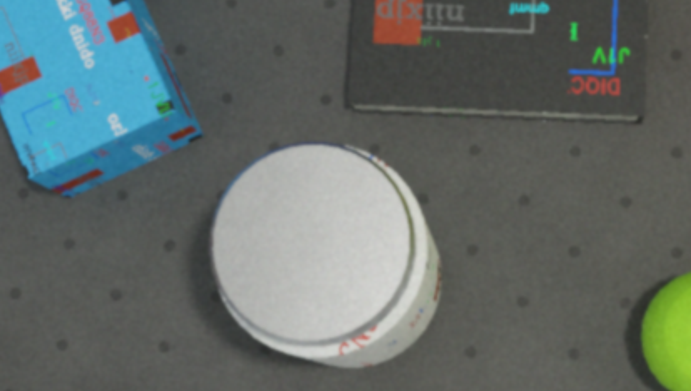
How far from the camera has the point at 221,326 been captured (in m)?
0.598

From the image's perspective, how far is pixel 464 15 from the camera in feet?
1.946

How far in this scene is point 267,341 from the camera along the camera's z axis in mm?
479

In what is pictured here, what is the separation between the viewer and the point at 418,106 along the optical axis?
23.13 inches

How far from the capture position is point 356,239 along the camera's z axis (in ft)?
1.519

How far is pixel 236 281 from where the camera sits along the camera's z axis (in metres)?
0.467

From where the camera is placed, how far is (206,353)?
596 millimetres
